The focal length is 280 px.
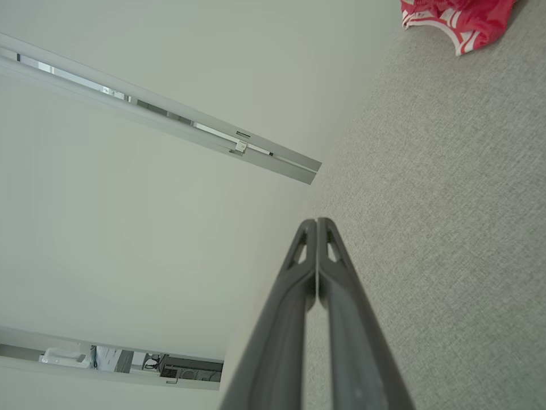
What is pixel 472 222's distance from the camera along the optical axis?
0.515 ft

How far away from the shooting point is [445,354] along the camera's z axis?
15.2cm

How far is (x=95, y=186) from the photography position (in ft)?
2.685

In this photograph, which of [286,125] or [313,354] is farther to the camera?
[286,125]

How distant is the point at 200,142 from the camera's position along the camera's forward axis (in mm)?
753

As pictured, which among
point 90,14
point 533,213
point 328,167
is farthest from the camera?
point 90,14

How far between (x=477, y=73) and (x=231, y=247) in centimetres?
84.7

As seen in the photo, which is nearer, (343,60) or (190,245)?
(343,60)

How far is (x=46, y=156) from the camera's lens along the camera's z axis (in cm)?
76.9

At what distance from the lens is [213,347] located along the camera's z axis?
1243 millimetres

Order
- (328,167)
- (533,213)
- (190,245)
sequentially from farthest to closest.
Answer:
(190,245)
(328,167)
(533,213)

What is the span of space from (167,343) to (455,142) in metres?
1.329

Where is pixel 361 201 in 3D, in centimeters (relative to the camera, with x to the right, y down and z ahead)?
(9.0, -0.3, 27.7)

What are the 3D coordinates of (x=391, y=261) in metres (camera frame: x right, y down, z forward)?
(0.093, 0.044, 0.211)

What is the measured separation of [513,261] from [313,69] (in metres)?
0.626

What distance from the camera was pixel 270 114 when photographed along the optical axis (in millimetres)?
712

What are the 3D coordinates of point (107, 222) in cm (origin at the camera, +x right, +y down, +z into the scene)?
(-48.4, 5.1, 88.2)

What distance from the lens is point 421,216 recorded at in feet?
0.643

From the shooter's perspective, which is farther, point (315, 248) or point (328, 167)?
point (328, 167)

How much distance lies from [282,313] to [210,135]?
726 millimetres

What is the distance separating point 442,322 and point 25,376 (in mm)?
1256

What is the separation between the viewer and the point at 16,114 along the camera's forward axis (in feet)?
2.334

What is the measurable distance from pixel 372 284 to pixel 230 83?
59.9 centimetres
